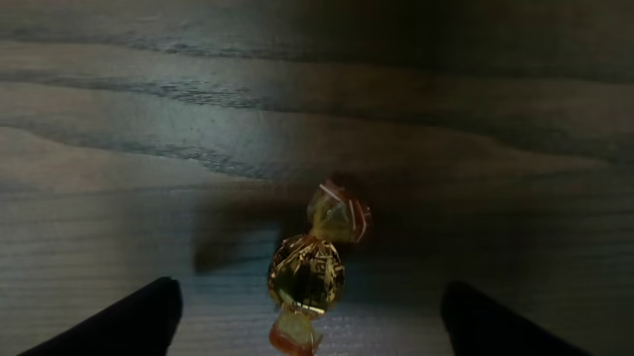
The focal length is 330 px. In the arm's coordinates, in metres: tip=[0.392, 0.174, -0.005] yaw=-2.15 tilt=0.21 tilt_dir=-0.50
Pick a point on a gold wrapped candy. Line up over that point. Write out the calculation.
Gold wrapped candy: pixel (309, 269)
Spot straight below the gripper: (316, 280)
Offset right in the image ≈ -0.002 m
Offset up in the image ≈ 0.007 m
Image right, in the arm's axes = (cos(yaw), sin(yaw)) = (cos(-2.15), sin(-2.15)) = (-0.547, -0.837)
Image up, in the arm's axes = (-sin(yaw), cos(yaw)) = (0.837, -0.547)
Move = offset right × image right + offset up × image up = -0.002 × (-0.547, -0.837) + 0.007 × (0.837, -0.547) = (0.007, -0.002) m
New position = tip + move = (0.392, 0.174) + (0.007, -0.002) = (0.399, 0.172) m
Distance to move = √(0.007² + (-0.002)²) = 0.007 m
Lined up before the move (within 0.02 m)? 0.007 < 0.02, so yes
